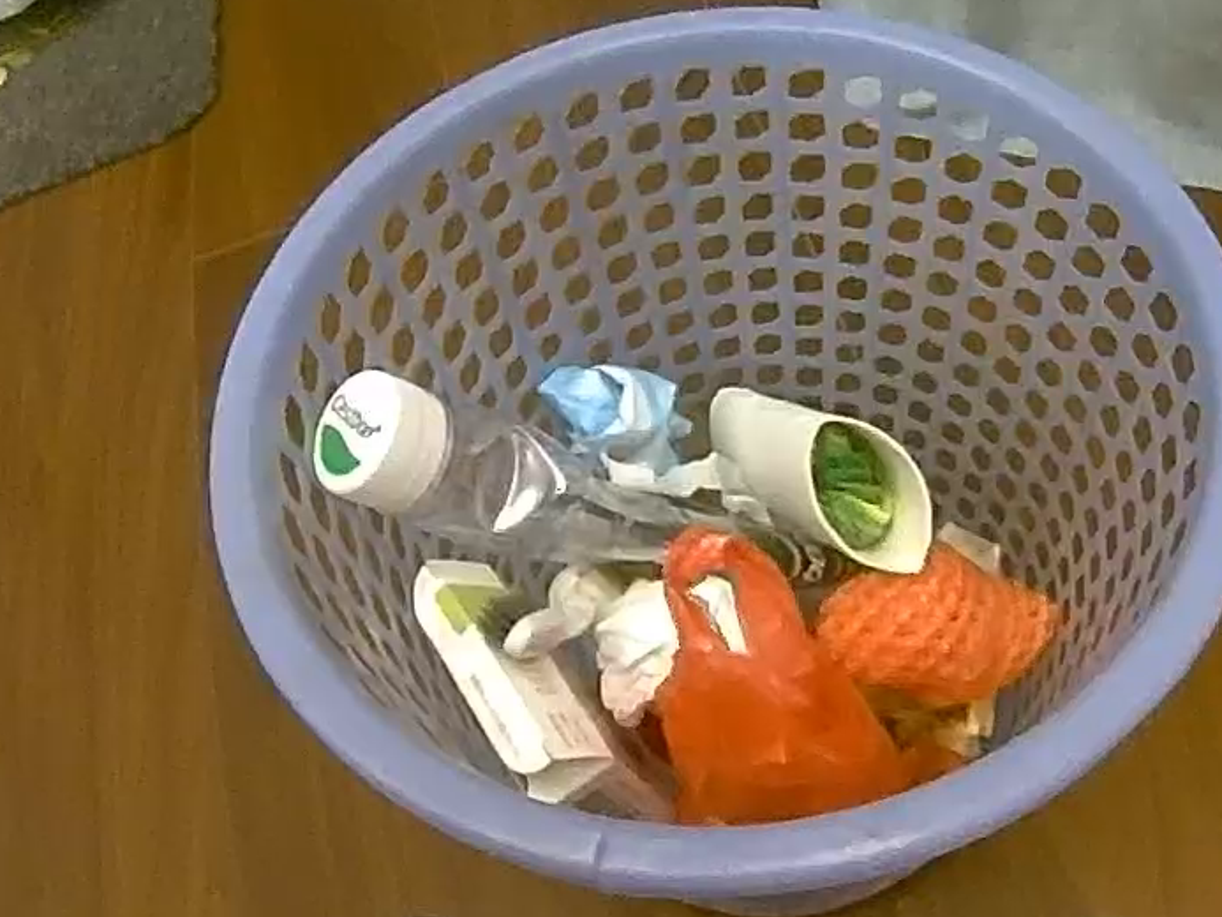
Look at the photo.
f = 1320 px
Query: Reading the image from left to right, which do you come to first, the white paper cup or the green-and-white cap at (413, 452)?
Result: The green-and-white cap.
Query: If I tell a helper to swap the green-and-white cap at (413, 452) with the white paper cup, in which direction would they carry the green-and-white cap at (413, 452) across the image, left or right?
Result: Right.
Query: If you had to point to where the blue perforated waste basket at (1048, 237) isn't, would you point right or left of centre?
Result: Left.
